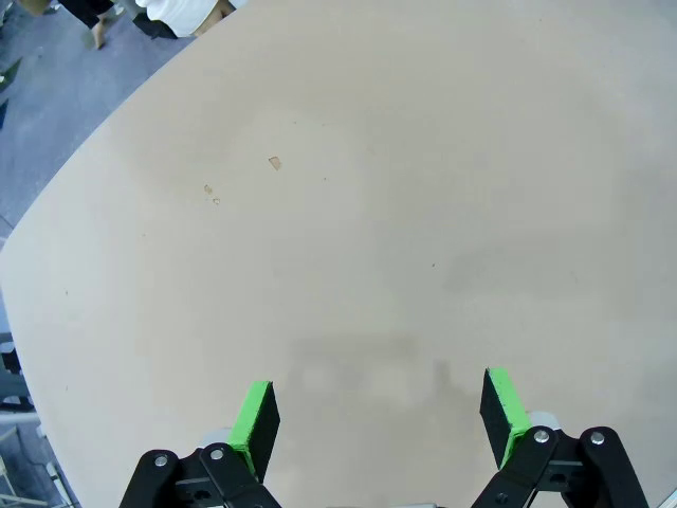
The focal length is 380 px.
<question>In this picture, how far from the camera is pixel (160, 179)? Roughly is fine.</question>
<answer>approximately 298 mm</answer>
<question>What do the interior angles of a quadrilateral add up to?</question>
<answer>360 degrees</answer>
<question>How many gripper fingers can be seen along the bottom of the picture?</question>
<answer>Two fingers</answer>
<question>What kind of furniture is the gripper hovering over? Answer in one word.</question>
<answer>Table</answer>
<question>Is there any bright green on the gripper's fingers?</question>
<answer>Yes, both fingers have bright green on them.</answer>
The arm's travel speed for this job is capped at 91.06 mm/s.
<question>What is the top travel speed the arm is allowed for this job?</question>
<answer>The arm may travel at up to 91.06 mm/s.</answer>
